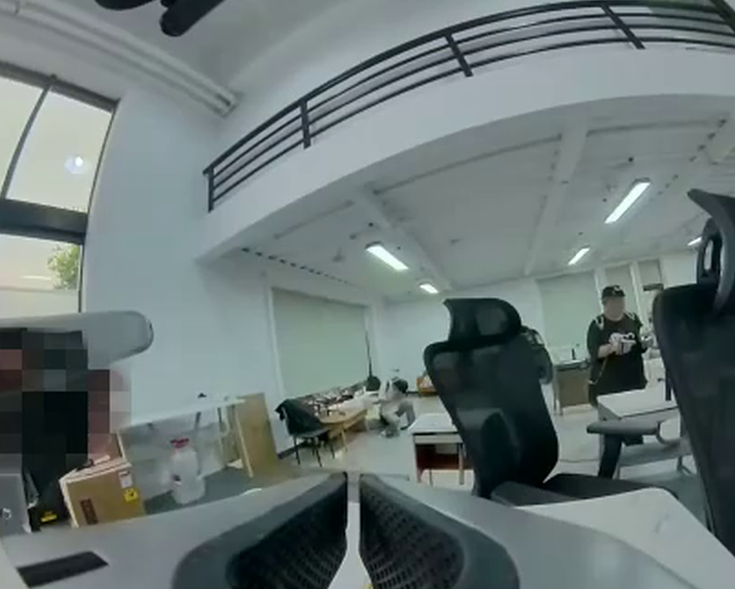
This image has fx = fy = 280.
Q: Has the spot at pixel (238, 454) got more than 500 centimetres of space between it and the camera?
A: no
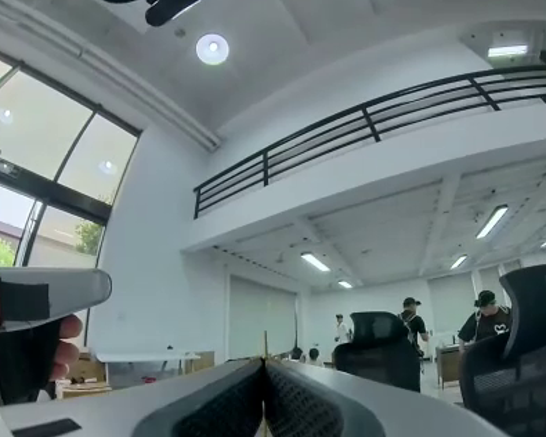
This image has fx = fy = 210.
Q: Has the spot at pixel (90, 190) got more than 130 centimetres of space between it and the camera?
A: yes
